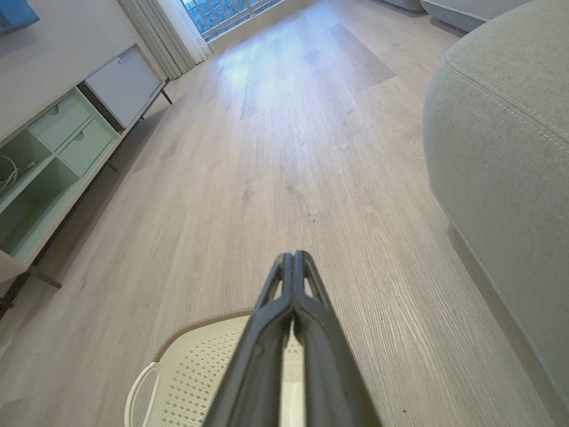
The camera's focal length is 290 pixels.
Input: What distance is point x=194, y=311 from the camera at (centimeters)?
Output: Its depth is about 78.5 cm.
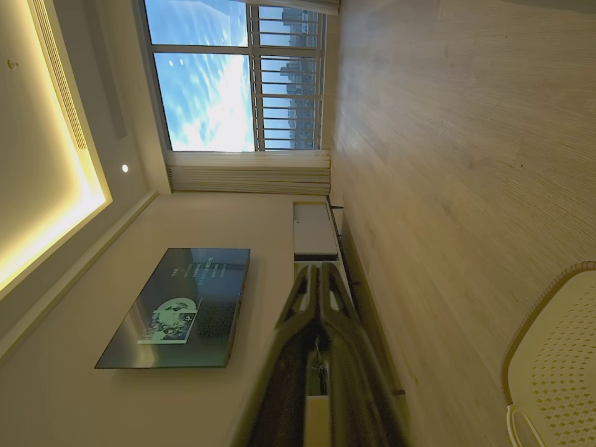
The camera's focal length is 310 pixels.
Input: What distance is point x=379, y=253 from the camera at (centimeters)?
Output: Its depth is about 185.1 cm.
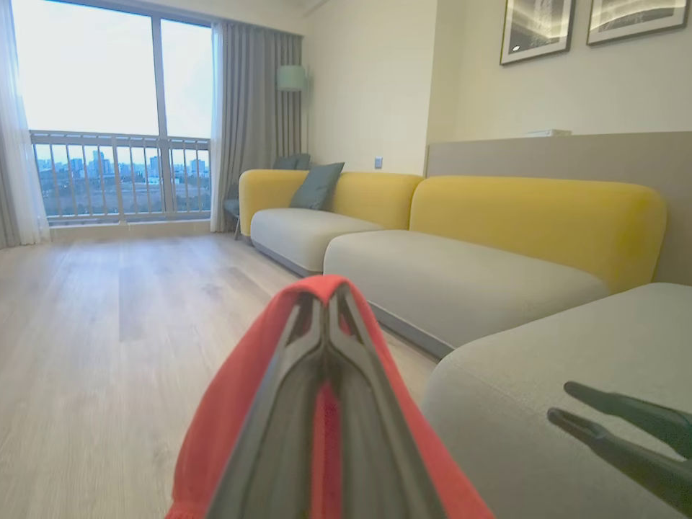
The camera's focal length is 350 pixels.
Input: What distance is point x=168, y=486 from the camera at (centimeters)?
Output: Its depth is about 78.2 cm.
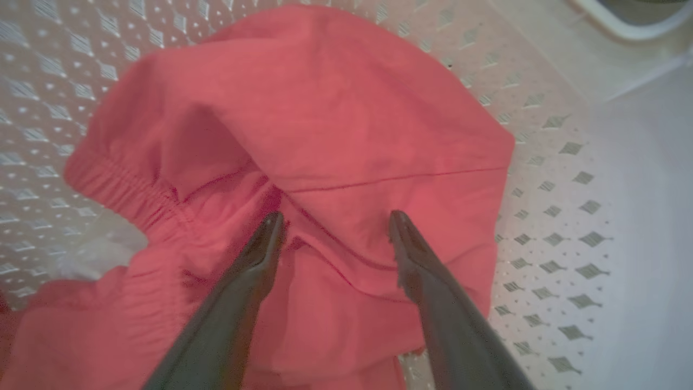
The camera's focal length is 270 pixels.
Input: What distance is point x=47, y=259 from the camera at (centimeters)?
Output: Its depth is about 12.5 cm.
